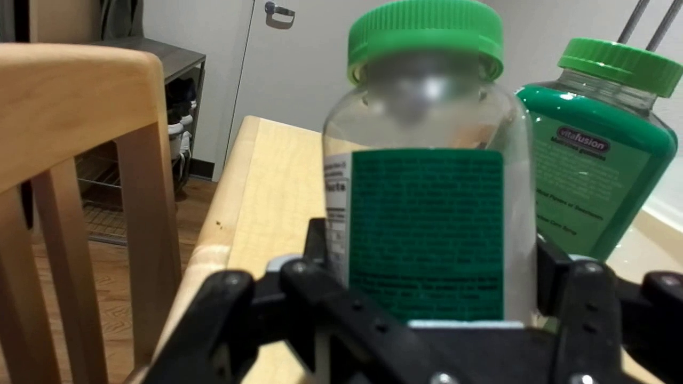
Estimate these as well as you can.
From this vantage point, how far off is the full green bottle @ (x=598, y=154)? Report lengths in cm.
Maybe 20.7 cm.
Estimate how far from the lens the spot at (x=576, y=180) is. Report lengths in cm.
Looks like 21.4 cm.
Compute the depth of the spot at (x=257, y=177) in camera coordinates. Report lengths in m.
Looks like 0.413 m.
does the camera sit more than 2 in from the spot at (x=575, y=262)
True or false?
true
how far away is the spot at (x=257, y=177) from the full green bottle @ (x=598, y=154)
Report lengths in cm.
Close to 30.5 cm.
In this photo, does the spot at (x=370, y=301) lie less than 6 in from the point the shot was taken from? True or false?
true
